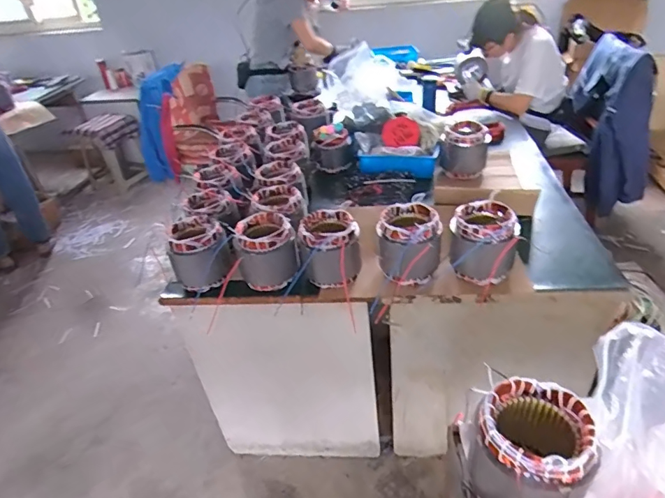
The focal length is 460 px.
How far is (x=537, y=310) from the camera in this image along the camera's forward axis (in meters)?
1.169

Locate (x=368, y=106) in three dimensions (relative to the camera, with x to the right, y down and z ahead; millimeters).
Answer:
(149, -592, 1907)

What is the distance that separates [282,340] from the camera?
1.273m

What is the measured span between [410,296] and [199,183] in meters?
0.803

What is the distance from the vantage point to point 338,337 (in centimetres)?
126.3

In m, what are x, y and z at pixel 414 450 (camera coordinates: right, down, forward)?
(0.287, 0.704, 1.609)

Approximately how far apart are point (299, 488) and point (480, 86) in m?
2.256

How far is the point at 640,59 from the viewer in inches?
91.81

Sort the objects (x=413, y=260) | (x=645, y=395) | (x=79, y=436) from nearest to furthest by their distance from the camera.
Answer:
1. (x=645, y=395)
2. (x=413, y=260)
3. (x=79, y=436)

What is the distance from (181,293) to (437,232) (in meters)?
0.720

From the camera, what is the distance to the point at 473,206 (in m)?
1.191

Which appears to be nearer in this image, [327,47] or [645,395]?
[645,395]

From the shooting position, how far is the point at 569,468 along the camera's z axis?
56.0cm

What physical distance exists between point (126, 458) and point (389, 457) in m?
1.033

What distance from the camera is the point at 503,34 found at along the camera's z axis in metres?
2.332

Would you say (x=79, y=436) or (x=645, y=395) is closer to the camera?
(x=645, y=395)

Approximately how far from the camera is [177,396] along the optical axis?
2006mm

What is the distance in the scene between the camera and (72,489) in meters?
1.716

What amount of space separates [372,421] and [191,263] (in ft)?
2.642

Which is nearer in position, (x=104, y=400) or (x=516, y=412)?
(x=516, y=412)

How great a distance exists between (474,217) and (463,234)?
0.367 ft

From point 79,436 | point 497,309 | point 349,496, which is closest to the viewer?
point 497,309

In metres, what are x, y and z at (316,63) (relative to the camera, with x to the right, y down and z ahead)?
(-0.098, -1.104, 2.742)
